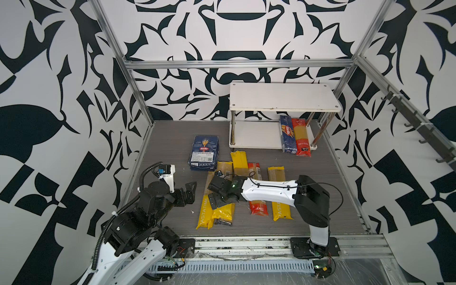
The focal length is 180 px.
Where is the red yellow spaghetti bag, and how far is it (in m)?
(302, 143), 0.984 m
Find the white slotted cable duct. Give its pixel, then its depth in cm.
(292, 267), 71.2 cm
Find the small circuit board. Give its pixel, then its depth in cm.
(324, 267), 71.3 cm
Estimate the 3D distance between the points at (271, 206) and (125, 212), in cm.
62.2
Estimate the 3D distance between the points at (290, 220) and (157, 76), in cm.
102.0
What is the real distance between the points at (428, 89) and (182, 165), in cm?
105.7
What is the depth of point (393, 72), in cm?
73.8
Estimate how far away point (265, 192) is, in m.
0.541
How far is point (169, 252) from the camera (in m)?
0.655
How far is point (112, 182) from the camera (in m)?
0.897
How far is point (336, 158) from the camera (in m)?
1.099
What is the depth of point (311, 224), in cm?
51.0
